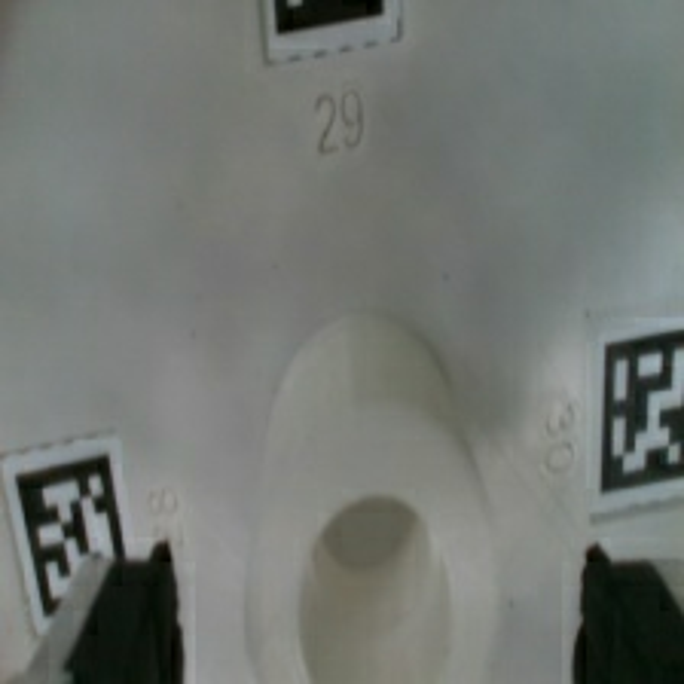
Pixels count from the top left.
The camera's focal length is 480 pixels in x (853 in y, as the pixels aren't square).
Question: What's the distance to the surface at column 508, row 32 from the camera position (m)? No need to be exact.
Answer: About 0.09 m from the camera.

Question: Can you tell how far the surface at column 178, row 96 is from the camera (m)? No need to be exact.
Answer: Around 0.09 m.

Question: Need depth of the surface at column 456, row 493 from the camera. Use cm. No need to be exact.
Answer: It's roughly 8 cm from the lens.

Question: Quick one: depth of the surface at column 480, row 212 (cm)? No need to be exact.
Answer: Somewhere near 10 cm.

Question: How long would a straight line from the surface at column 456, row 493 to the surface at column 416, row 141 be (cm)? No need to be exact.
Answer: The distance is about 4 cm.

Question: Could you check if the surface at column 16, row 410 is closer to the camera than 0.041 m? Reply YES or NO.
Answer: NO

